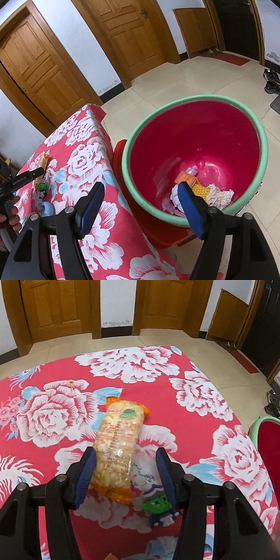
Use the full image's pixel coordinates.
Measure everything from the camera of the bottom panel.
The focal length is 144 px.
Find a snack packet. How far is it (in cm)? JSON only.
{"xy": [116, 443], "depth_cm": 12.6}
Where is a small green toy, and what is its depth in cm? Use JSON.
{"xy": [156, 505], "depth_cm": 9.9}
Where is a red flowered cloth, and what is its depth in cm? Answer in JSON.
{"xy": [176, 408], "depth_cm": 18.1}
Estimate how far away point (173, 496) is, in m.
0.068
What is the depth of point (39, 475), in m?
0.120
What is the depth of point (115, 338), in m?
1.426
